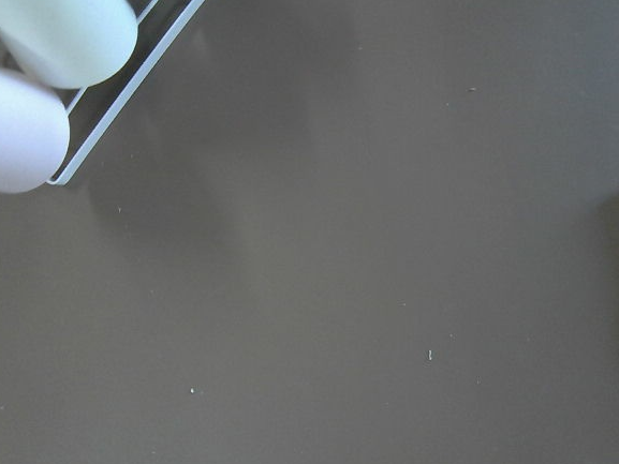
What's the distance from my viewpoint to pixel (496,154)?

0.379 m

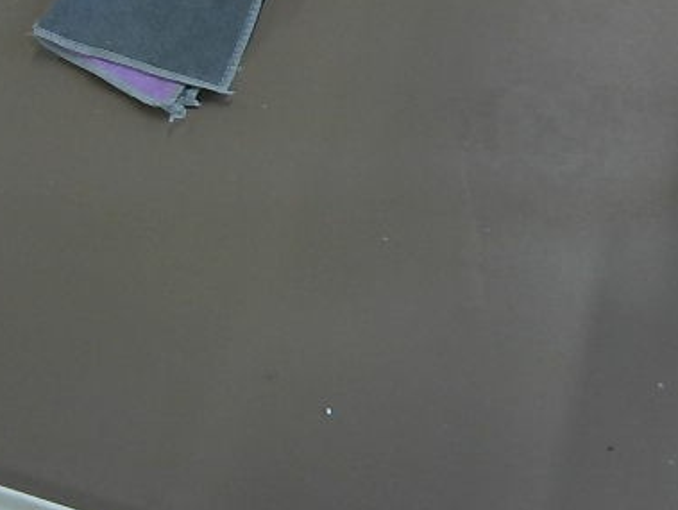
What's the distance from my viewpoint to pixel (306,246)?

0.483 m

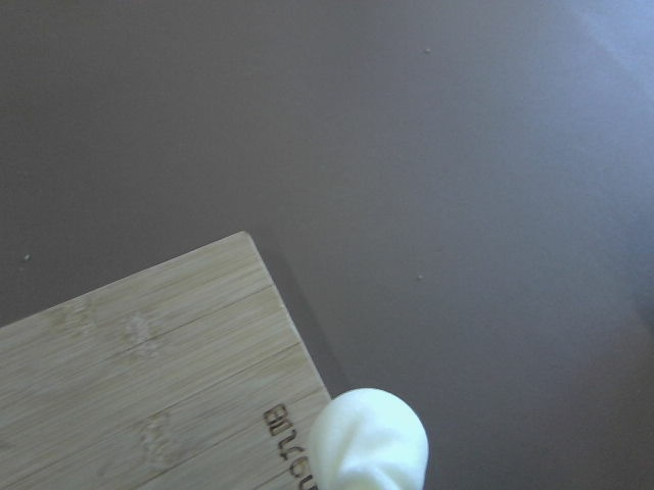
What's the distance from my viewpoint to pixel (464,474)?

0.220 m

